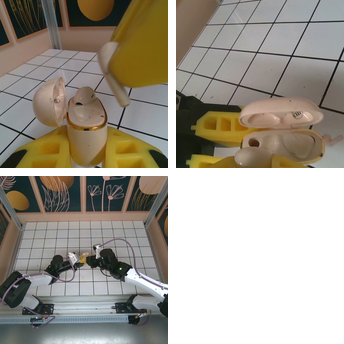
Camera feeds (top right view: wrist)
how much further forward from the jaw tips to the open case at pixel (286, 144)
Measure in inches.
roughly 0.8 inches
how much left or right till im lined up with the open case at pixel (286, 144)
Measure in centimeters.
right 2.1 centimeters
